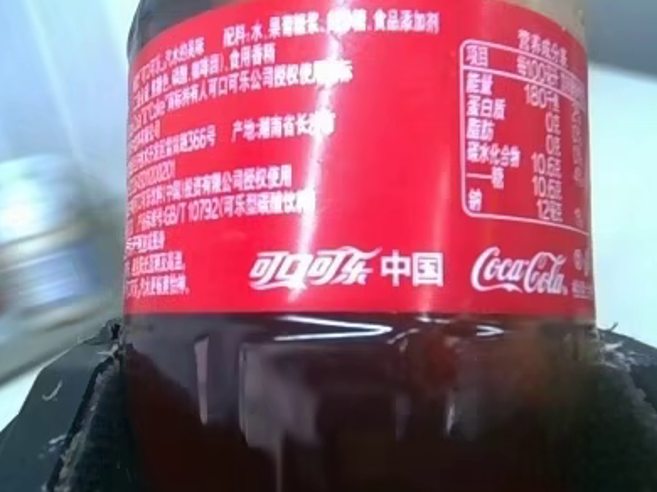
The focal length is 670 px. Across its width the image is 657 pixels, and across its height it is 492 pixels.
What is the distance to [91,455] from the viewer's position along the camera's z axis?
6.6 cm

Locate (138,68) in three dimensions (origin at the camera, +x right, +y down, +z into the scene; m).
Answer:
(-0.024, -0.022, 0.083)

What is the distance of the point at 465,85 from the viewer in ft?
0.234

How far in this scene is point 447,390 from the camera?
0.065 metres

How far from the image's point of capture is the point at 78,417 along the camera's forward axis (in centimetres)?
6.7

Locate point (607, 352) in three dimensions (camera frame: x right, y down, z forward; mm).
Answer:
(34, 13, 82)

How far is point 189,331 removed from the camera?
70mm

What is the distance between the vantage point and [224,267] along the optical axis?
69mm

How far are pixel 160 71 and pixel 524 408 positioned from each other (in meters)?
0.055

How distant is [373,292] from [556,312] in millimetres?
22

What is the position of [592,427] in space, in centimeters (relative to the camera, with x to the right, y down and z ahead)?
(3.1, 2.1, 7.8)

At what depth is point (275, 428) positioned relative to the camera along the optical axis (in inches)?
2.56

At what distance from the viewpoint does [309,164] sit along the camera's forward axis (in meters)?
0.068

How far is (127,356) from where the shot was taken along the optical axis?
78 millimetres

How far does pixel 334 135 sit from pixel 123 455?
0.140 feet

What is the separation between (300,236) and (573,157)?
0.035m

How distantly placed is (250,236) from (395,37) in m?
0.025
